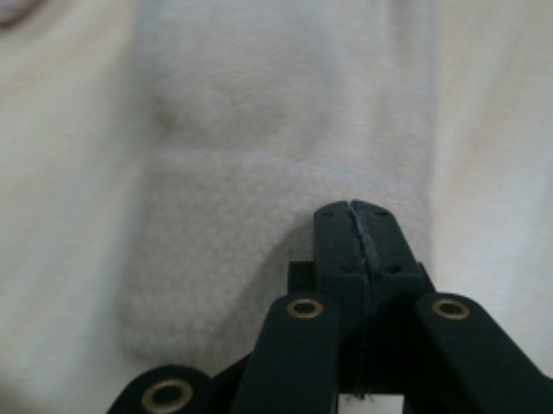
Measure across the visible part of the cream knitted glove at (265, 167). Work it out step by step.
Real size ≈ 8.3 cm
Edges: (154, 163), (429, 175)
Size in the image = √((429 − 154)² + (175 − 163)²) = 275 px
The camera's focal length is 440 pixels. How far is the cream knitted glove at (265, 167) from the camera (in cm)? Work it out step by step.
Depth = focal length × real size / size in the image = 440 × 8.3 / 275 = 13.3 cm
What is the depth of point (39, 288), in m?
0.111
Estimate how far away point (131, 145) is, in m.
0.127
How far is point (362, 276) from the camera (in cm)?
7.8
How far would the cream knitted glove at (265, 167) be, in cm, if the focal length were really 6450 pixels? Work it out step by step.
Depth = focal length × real size / size in the image = 6450 × 8.3 / 275 = 194.7 cm
